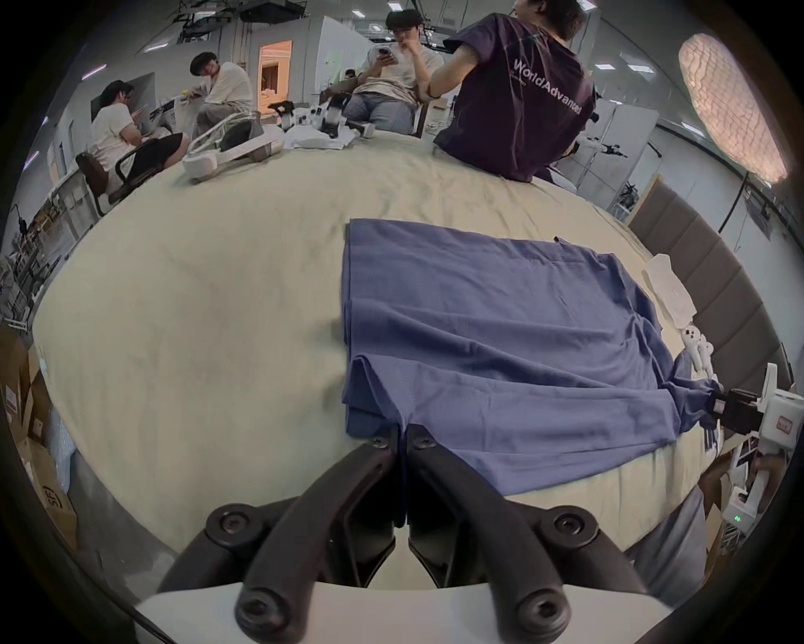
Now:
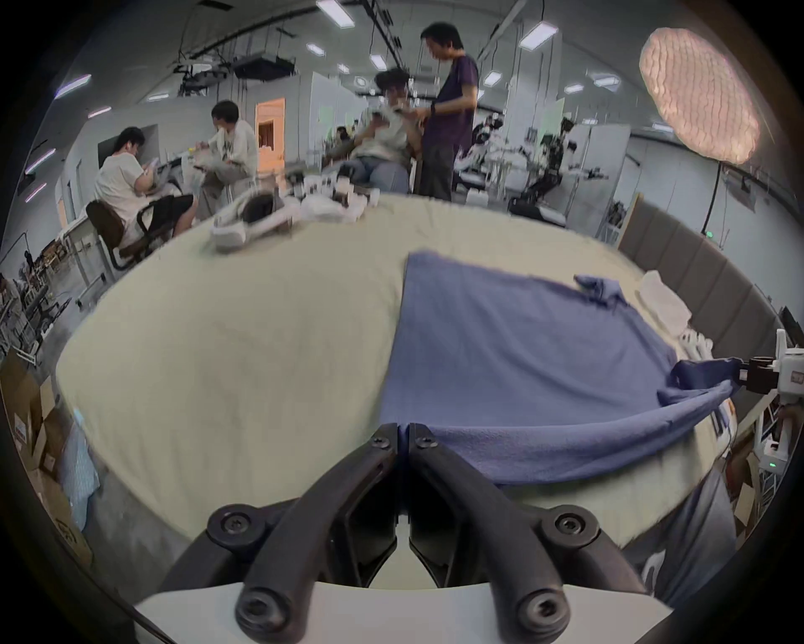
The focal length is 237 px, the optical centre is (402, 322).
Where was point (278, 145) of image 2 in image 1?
[281, 87]
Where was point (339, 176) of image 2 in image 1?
[331, 106]
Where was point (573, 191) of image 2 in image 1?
[588, 164]
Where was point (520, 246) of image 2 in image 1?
[525, 196]
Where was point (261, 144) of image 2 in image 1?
[265, 86]
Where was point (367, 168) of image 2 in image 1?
[368, 105]
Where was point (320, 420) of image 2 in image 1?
[239, 361]
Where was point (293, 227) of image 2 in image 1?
[272, 155]
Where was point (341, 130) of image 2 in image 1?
[349, 73]
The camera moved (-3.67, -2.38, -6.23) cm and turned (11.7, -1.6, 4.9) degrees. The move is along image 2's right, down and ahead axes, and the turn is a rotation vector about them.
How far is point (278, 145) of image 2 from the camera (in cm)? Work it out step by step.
In image 1: (281, 87)
Lens distortion: too large to triangulate
Depth ≈ 486.5 cm
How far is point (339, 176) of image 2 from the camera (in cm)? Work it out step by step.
In image 1: (331, 106)
Lens distortion: too large to triangulate
Depth ≈ 66.2 cm
